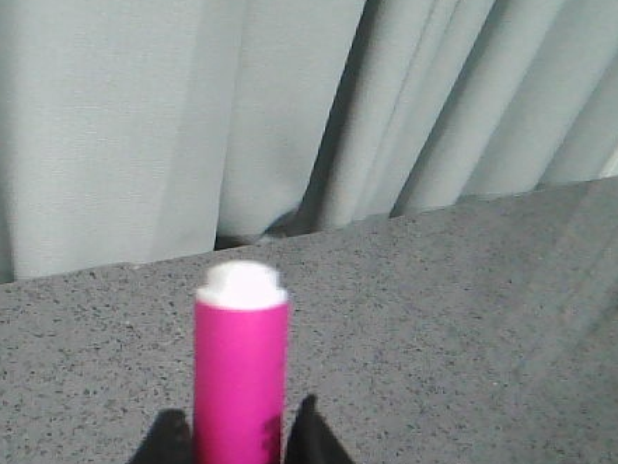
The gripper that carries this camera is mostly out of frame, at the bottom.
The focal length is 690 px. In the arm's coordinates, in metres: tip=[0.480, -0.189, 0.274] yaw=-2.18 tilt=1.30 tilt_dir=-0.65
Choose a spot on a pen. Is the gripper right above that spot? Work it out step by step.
Pen: at (240, 379)
Going straight down, the gripper lands at: (240, 461)
Offset right in the image: about -0.005 m
Offset up in the image: about -0.006 m (as if seen from straight overhead; perspective puts the point's pixel above the landing spot)
Image right, in the arm's axes = (cos(yaw), sin(yaw)) = (cos(-2.18), sin(-2.18)) = (-0.572, -0.820)
Image up, in the arm's axes = (-sin(yaw), cos(yaw)) = (0.820, -0.572)
Move = offset right * image right + offset up * image up = -0.005 * (-0.572, -0.820) + (-0.006) * (0.820, -0.572) = (-0.002, 0.008) m
Target = tip + move = (0.480, -0.189) + (-0.002, 0.008) = (0.478, -0.181) m
Distance to move = sqrt((-0.002)^2 + 0.008^2) = 0.008 m
Lined up (within 0.02 m)? 0.008 < 0.02, so yes
